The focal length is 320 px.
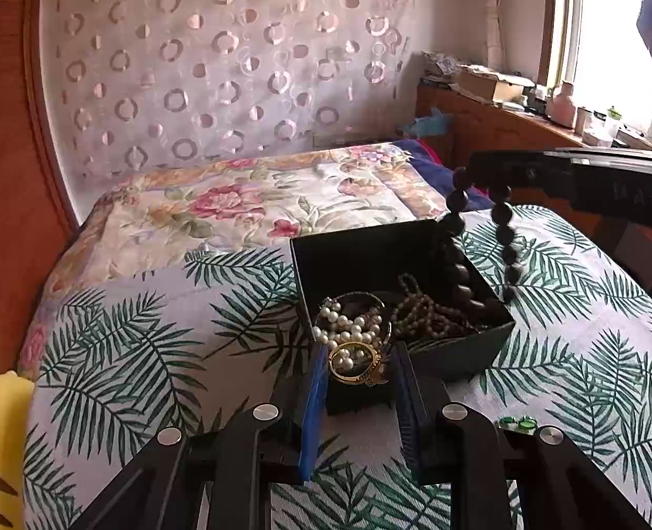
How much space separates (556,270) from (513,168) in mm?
247

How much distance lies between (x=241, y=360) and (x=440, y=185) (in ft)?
3.48

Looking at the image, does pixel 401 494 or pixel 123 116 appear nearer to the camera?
pixel 401 494

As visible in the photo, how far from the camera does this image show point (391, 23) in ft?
5.26

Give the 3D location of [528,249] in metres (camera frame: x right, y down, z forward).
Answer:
(0.239, -0.019, 0.326)

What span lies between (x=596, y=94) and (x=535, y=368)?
1982 millimetres

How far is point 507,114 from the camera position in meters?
1.30

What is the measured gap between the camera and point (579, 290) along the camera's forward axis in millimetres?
269

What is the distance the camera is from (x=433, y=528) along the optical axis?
13.0 cm

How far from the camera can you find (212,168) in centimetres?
126.6

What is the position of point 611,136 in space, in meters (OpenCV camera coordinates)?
(1.330, -0.638, 0.977)

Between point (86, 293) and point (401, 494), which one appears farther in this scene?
point (86, 293)

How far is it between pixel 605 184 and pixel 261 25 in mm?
2015

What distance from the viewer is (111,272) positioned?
2.315ft

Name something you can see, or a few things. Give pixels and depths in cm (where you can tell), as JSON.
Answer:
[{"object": "dark wooden bead bracelet", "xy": [505, 235]}, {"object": "pearl bracelet", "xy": [345, 326]}, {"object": "black jewelry box", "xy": [465, 355], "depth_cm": 18.4}, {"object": "green earrings", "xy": [516, 421], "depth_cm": 17.5}, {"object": "tan bead strand", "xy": [424, 313]}, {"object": "gold ring", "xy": [356, 363]}]

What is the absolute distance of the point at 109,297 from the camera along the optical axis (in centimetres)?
28.9

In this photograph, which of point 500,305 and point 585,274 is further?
point 585,274

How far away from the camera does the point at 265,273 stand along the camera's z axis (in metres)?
0.31
